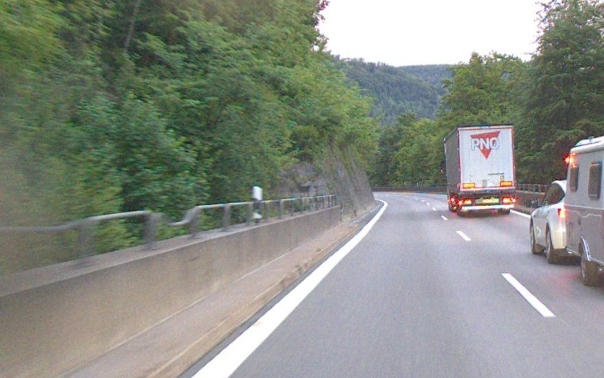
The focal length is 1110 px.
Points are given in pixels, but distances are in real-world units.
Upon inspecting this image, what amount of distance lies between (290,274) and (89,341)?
916cm

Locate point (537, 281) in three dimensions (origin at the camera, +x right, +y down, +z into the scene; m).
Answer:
(3.77, 1.42, 17.46)

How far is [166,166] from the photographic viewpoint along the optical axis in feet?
103

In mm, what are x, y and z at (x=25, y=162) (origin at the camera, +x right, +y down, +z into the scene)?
(-7850, -724, 32917)

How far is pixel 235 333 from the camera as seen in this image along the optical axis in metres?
11.9

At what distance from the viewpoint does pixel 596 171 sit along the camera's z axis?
1583 centimetres

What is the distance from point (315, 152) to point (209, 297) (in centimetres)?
3536

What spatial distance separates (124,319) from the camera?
1028 centimetres

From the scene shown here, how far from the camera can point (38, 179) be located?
30986 millimetres

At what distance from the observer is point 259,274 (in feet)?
60.0

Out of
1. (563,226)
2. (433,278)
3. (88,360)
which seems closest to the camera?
(88,360)

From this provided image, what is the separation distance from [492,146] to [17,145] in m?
23.1

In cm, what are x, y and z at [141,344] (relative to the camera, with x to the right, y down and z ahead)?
(-142, 133, 1016)

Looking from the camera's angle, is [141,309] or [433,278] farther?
[433,278]

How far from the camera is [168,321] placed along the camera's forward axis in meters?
11.9

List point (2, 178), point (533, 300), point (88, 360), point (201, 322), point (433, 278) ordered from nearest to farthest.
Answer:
point (88, 360) → point (201, 322) → point (533, 300) → point (433, 278) → point (2, 178)

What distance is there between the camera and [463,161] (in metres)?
48.4

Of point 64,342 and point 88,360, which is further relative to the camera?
point 88,360

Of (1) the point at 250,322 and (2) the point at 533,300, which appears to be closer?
(1) the point at 250,322

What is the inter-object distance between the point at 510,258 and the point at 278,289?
8.52m

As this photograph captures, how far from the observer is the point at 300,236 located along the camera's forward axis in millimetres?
26552

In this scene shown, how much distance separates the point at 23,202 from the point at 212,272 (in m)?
13.2

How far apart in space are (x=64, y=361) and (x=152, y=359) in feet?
2.93
